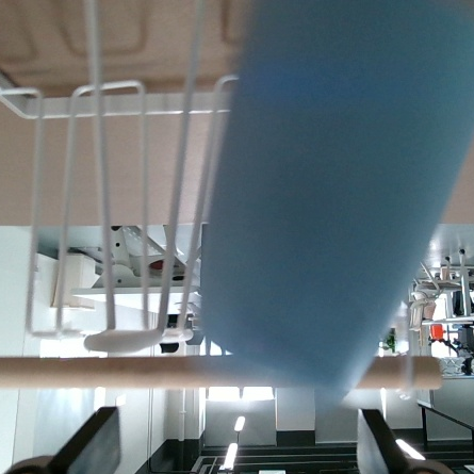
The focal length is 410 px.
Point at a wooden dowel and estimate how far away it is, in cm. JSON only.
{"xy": [62, 371], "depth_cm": 17.2}
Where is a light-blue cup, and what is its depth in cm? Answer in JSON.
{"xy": [349, 192], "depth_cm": 14.4}
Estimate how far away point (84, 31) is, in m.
0.211
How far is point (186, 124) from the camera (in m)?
0.272
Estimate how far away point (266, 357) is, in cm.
15.6
